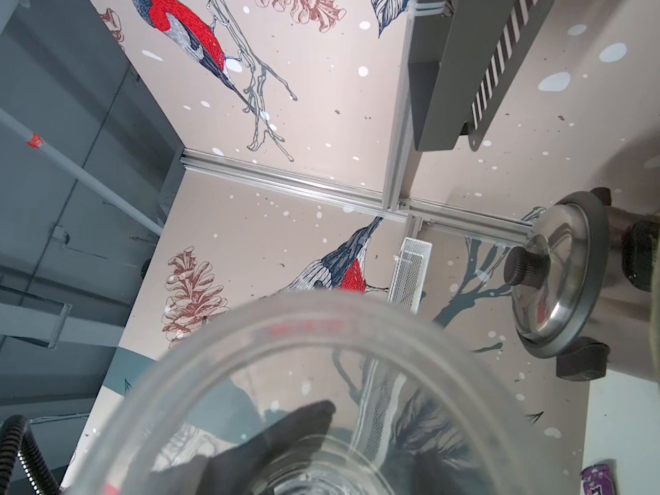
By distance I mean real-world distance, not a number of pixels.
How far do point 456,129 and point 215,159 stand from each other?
684mm

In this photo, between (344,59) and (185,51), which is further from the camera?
(185,51)

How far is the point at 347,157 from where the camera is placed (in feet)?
2.429

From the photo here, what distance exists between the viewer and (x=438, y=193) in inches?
29.92

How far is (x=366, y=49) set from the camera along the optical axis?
50.8 centimetres

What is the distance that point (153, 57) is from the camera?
0.643 metres

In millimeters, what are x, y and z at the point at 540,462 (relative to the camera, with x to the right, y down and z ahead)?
(38, 37, 65)

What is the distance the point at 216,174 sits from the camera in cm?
90.0

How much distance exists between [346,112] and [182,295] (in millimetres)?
533

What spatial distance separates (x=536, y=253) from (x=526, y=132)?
18.4 cm

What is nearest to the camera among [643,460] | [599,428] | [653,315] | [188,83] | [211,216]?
[653,315]

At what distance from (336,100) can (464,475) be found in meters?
0.603

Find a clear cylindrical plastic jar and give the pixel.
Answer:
(303, 370)

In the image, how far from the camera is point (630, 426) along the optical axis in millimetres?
513

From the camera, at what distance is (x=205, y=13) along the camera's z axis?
0.531 m

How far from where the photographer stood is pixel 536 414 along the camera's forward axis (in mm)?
688

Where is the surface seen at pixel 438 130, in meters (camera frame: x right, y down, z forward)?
(0.102, -0.103, 0.347)

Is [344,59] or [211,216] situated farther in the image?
[211,216]
